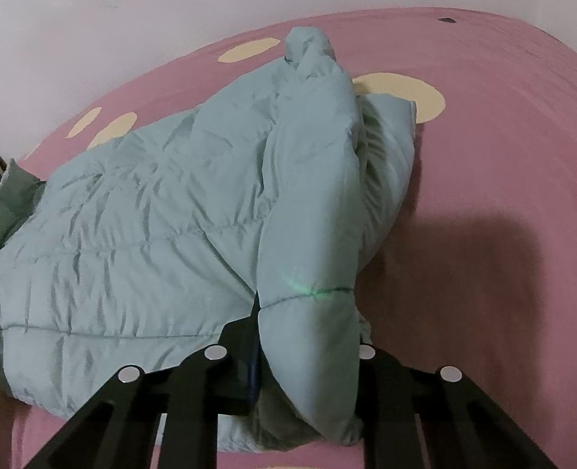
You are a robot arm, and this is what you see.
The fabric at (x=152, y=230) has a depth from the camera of 7 in.
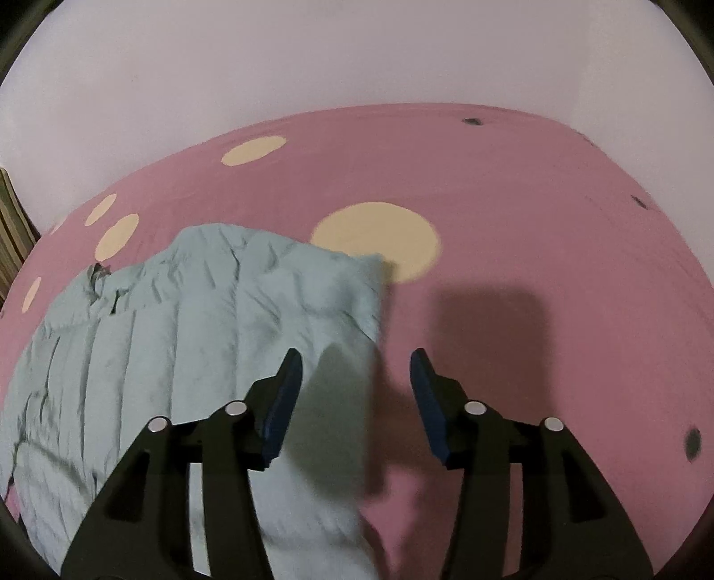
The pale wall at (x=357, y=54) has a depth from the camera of 15 in.
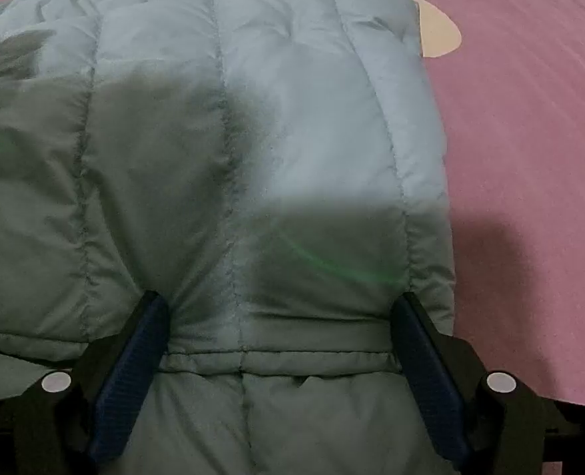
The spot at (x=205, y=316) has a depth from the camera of 4 in.
